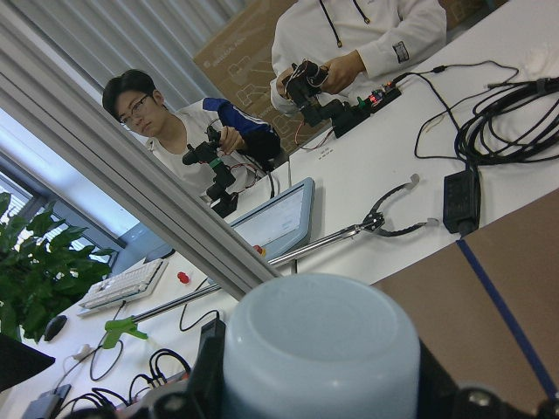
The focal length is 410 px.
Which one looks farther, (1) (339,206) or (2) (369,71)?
(2) (369,71)

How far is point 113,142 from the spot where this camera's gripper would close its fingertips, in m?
0.326

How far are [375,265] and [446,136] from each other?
0.311 meters

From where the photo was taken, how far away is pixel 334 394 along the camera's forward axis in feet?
0.322

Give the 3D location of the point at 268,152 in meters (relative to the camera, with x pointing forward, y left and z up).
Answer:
(1.484, 0.047, 0.209)

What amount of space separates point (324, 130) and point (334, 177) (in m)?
0.270

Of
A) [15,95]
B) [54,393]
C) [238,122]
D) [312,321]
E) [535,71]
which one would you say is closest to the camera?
[312,321]

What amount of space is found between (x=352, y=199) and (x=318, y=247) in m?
0.147

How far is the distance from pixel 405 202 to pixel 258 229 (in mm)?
370

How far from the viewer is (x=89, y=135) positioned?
40.0cm

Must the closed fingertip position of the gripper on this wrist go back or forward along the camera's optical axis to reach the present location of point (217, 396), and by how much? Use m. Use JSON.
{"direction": "back", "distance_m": 0.032}

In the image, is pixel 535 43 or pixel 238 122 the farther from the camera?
pixel 238 122

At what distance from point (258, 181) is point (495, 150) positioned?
0.716m

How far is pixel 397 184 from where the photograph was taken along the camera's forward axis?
799 mm

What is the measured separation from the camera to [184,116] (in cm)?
156.3

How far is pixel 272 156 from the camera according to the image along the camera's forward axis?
1489mm

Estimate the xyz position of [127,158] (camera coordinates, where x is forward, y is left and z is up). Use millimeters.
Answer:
(413, 157, 52)

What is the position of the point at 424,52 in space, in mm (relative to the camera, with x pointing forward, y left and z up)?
(1243, -437, 480)

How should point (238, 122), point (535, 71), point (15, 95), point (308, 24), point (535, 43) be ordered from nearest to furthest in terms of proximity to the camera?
1. point (15, 95)
2. point (535, 71)
3. point (535, 43)
4. point (308, 24)
5. point (238, 122)

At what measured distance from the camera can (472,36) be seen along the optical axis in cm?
99.4

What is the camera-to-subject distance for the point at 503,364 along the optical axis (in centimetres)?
39.0

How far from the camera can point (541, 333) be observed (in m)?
0.387

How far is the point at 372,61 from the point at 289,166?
0.415 m

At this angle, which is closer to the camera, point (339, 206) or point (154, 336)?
point (339, 206)

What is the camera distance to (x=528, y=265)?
0.438 m

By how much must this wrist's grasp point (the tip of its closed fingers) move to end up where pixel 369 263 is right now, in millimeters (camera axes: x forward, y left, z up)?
(545, -142, -36)

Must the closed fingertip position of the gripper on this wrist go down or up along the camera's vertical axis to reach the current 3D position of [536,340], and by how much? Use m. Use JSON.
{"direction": "down", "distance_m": 0.067}
